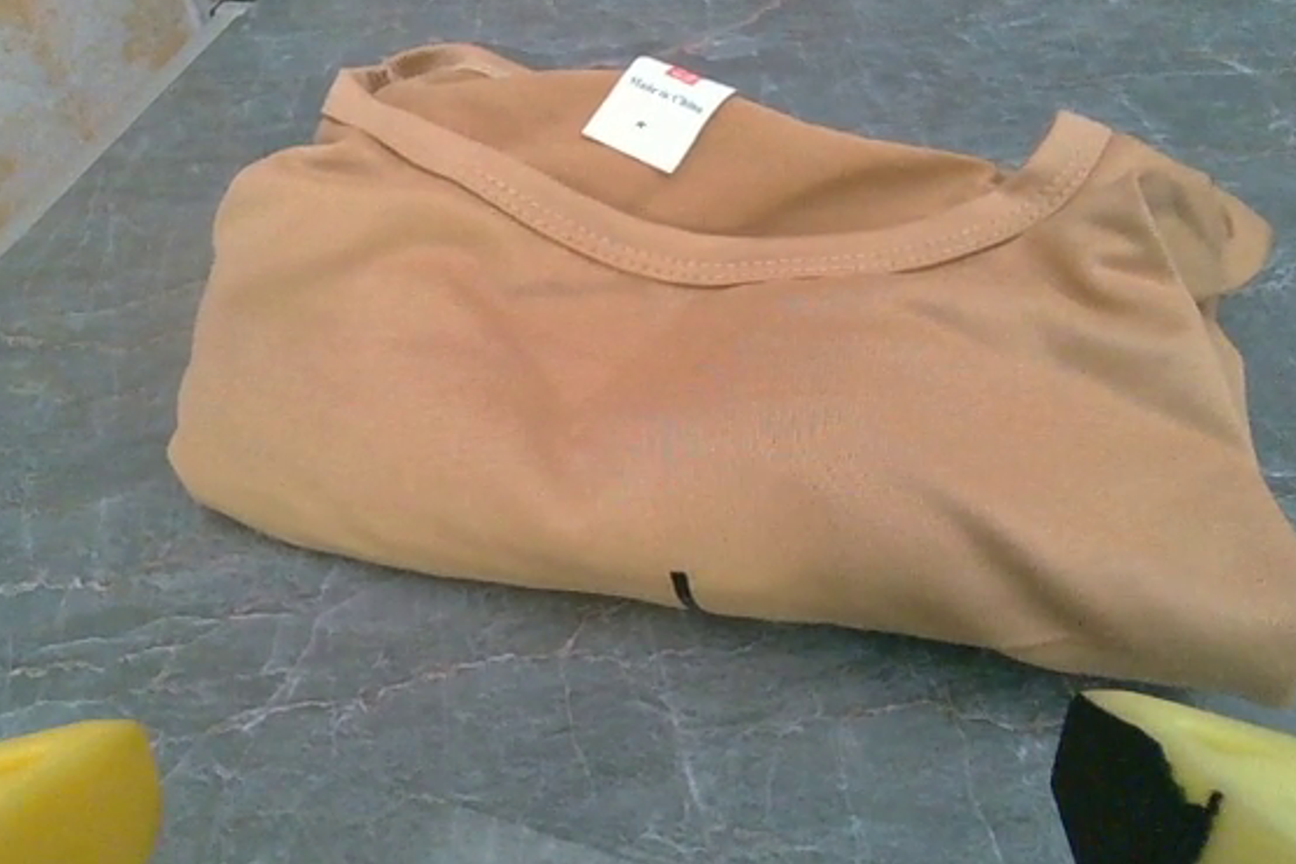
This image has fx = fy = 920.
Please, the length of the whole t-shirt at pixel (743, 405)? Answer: 0.21m
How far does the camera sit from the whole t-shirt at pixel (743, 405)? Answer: 0.17m
